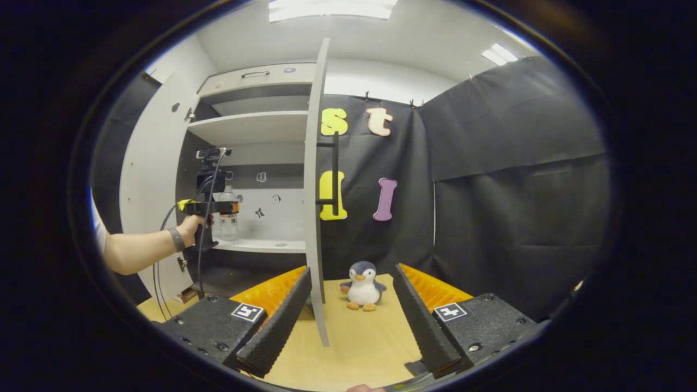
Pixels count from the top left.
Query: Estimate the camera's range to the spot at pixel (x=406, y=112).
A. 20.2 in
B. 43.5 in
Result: B
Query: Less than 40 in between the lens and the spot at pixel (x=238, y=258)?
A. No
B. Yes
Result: B
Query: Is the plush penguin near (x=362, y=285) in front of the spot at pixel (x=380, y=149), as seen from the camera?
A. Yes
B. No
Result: A
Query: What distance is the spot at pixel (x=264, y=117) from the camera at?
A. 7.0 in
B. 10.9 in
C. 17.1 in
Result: C
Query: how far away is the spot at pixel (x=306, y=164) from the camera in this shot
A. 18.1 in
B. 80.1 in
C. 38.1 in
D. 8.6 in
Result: D
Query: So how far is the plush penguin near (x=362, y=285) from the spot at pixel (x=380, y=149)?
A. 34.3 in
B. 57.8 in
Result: A
